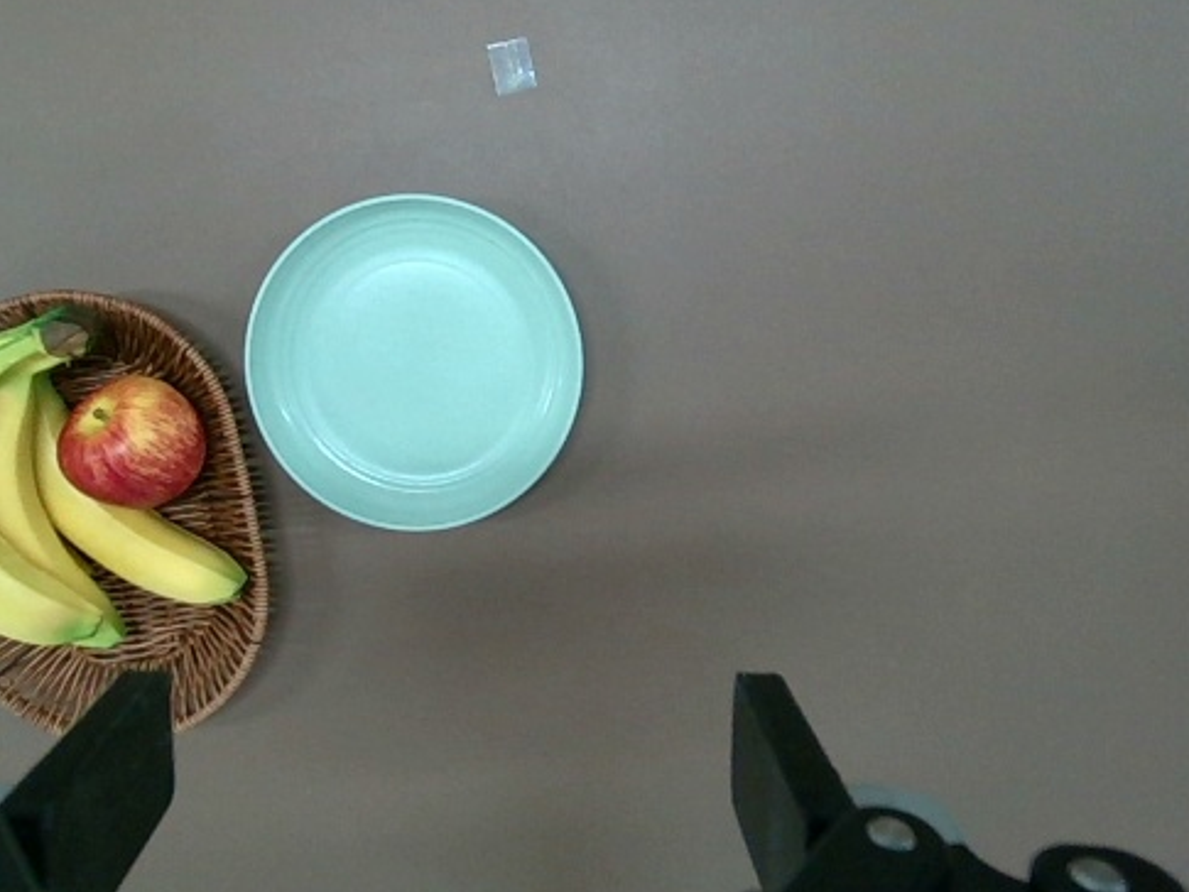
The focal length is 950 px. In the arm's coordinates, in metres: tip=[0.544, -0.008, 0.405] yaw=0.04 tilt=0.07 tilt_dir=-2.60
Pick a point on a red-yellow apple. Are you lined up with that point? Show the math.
Red-yellow apple: pixel (133, 444)
Going straight down, the gripper lands at: (541, 356)
Gap right in the image ≈ -0.222 m
Gap up in the image ≈ -0.037 m
Image right, in the arm's axes = (cos(yaw), sin(yaw)) = (cos(0.04), sin(0.04)) = (0.999, 0.040)
Image up, in the arm's axes = (-sin(yaw), cos(yaw)) = (-0.040, 0.999)
Move = gap right × image right + gap up × image up = -0.222 × (0.999, 0.040) + (-0.037) × (-0.040, 0.999) = (-0.220, -0.046) m
Target = tip + move = (0.544, -0.008) + (-0.220, -0.046) = (0.324, -0.054) m
Distance to move = √((-0.220)² + (-0.046)²) = 0.225 m
Lined up (within 0.02 m)? 0.225 ≥ 0.02, so no
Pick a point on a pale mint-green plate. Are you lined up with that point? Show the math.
Pale mint-green plate: pixel (413, 334)
Going straight down, the gripper lands at: (541, 356)
Gap right in the image ≈ -0.077 m
Gap up in the image ≈ 0.013 m
Image right, in the arm's axes = (cos(yaw), sin(yaw)) = (cos(0.04), sin(0.04)) = (0.999, 0.040)
Image up, in the arm's axes = (-sin(yaw), cos(yaw)) = (-0.040, 0.999)
Move = gap right × image right + gap up × image up = -0.077 × (0.999, 0.040) + 0.013 × (-0.040, 0.999) = (-0.077, 0.010) m
Target = tip + move = (0.544, -0.008) + (-0.077, 0.010) = (0.467, 0.002) m
Distance to move = √((-0.077)² + 0.010²) = 0.078 m
Lined up (within 0.02 m)? 0.078 ≥ 0.02, so no
